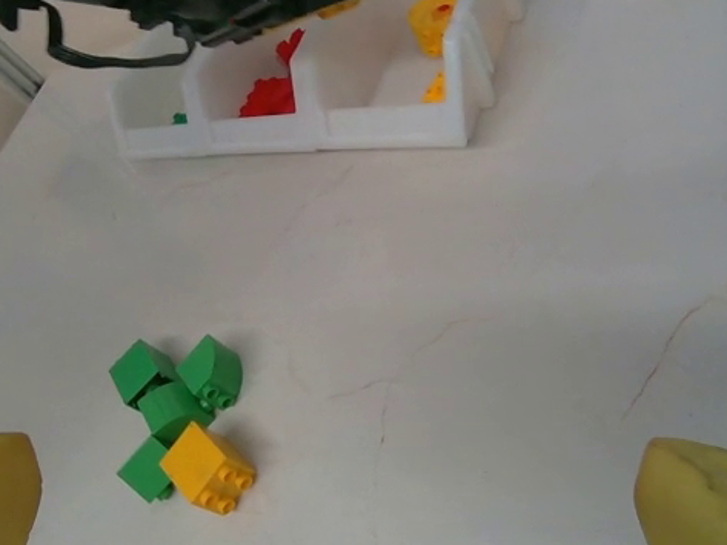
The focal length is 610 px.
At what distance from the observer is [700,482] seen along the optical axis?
83mm

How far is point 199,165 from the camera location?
55.8cm

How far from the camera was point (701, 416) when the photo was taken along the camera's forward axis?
275 mm

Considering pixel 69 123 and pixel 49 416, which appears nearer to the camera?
pixel 49 416

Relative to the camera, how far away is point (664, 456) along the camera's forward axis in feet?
0.297

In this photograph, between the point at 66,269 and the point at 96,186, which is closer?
the point at 66,269

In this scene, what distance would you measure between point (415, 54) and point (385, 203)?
15.1cm

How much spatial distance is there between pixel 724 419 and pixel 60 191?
0.654m

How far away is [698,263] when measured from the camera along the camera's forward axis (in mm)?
311

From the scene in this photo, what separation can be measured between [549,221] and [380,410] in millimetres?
148

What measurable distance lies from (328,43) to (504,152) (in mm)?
151

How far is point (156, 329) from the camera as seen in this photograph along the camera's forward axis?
0.465 meters

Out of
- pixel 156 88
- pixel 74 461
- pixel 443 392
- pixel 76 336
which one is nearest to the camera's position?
pixel 443 392

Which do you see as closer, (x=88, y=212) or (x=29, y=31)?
(x=88, y=212)

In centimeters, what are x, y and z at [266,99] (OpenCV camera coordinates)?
(-8.5, -15.3, 52.2)

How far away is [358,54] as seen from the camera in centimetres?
46.6

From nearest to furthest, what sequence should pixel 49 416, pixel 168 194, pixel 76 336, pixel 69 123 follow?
pixel 49 416
pixel 76 336
pixel 168 194
pixel 69 123

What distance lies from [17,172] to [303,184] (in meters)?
0.480

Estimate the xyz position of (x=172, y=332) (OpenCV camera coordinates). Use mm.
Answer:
(-145, 46, 454)

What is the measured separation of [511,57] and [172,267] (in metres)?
0.314

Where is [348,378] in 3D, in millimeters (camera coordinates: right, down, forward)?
(-10, 63, 366)

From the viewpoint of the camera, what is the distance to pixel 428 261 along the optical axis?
1.260 feet

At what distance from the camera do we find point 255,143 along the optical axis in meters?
0.478
